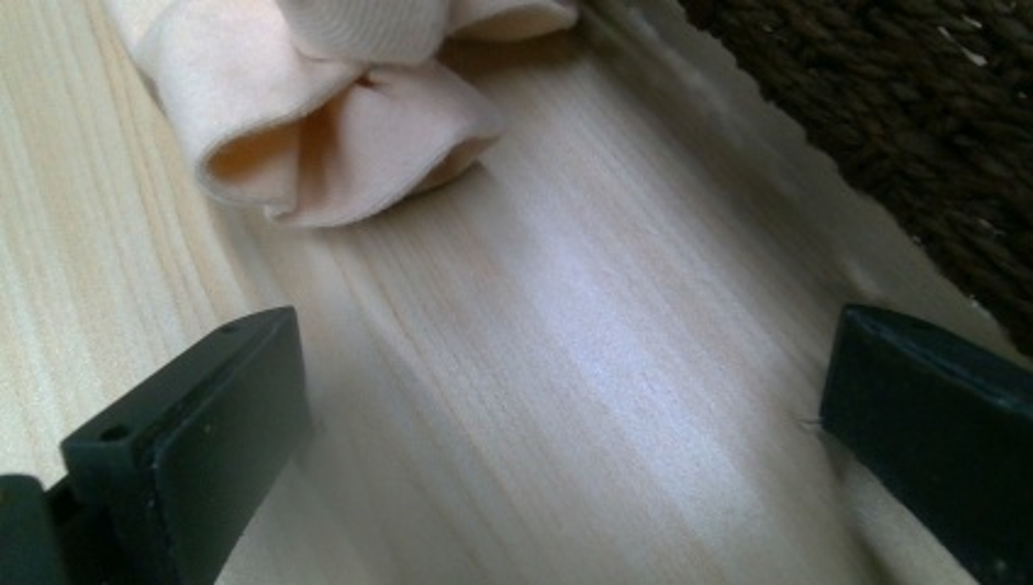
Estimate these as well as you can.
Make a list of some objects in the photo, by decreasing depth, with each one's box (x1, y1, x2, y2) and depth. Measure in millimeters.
pale pink cloth: [107, 0, 575, 227], 94 mm
dark brown woven basket: [680, 0, 1033, 356], 90 mm

